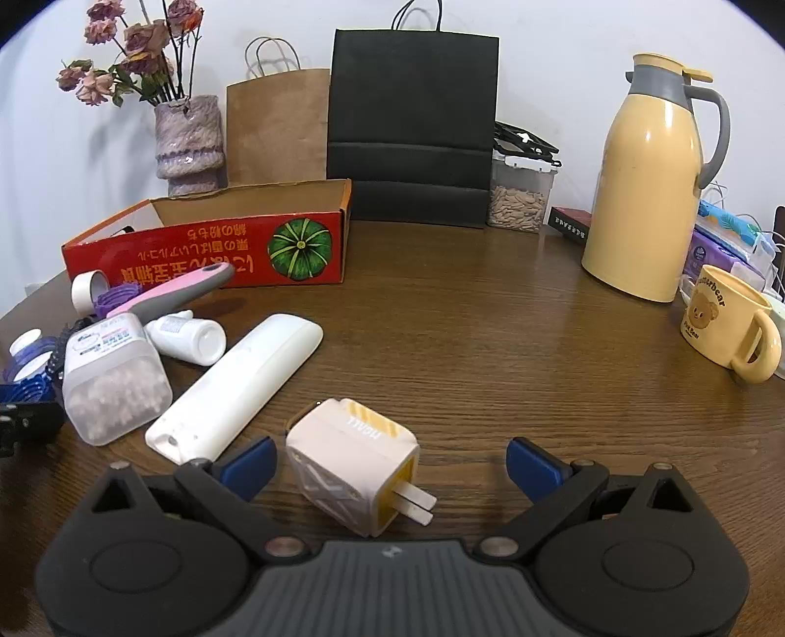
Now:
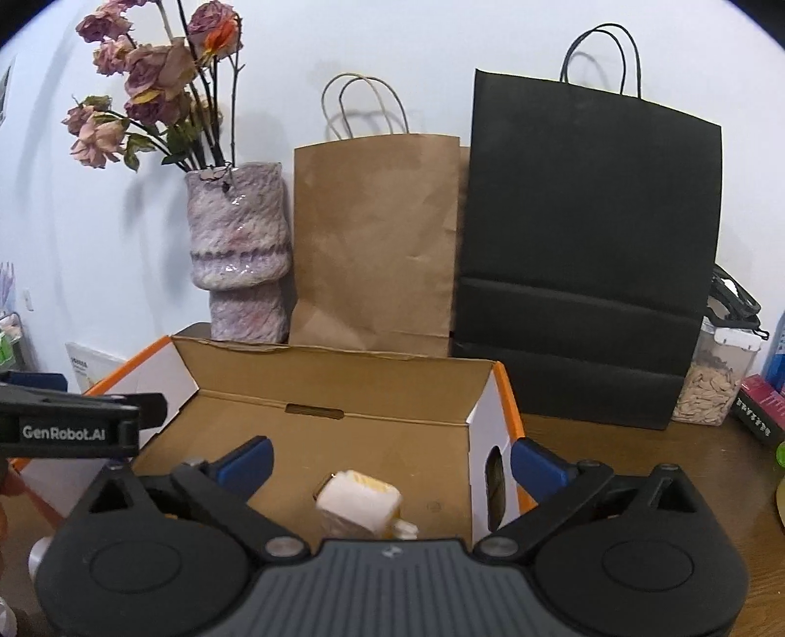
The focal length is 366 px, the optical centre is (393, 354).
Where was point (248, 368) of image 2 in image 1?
[201, 209]
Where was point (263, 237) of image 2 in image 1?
[207, 141]
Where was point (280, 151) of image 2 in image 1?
[216, 90]
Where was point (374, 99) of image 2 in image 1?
[278, 51]
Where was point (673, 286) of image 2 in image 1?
[464, 132]
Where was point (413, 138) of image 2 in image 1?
[301, 72]
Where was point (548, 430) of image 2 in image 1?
[390, 226]
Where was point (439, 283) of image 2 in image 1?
[317, 153]
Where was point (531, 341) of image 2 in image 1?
[373, 174]
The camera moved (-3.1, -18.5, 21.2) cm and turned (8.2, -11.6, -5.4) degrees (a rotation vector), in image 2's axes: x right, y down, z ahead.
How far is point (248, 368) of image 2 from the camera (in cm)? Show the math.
Same point in image 1: (201, 209)
Lens distortion: too large to triangulate
Depth by eye ≈ 33.5 cm
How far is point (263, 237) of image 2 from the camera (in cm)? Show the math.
Same point in image 1: (207, 141)
Lens distortion: too large to triangulate
Depth by eye ≈ 38.8 cm
